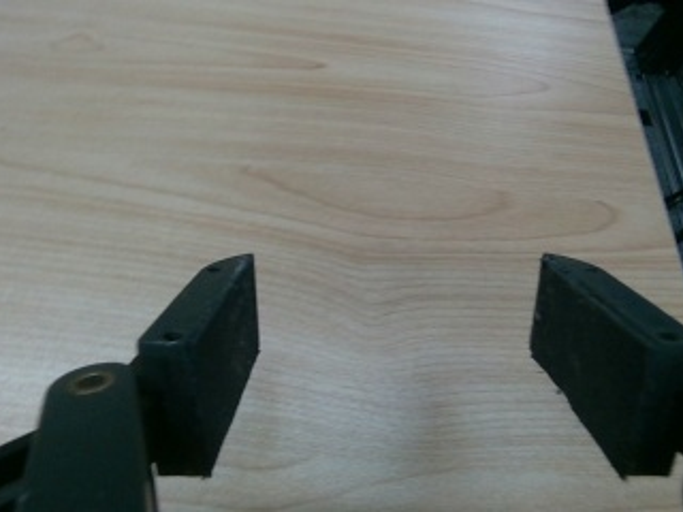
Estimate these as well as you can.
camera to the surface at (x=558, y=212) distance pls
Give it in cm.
16.7 centimeters.

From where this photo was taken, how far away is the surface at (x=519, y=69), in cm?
20.0 centimeters.

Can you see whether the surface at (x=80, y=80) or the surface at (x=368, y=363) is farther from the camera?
The surface at (x=80, y=80).

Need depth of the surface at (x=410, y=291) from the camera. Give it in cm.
15.1 centimeters.

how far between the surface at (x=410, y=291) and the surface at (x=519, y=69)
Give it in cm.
11.9 centimeters.

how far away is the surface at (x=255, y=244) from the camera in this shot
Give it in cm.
15.6 centimeters.

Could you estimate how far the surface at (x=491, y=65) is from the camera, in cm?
20.0 centimeters.

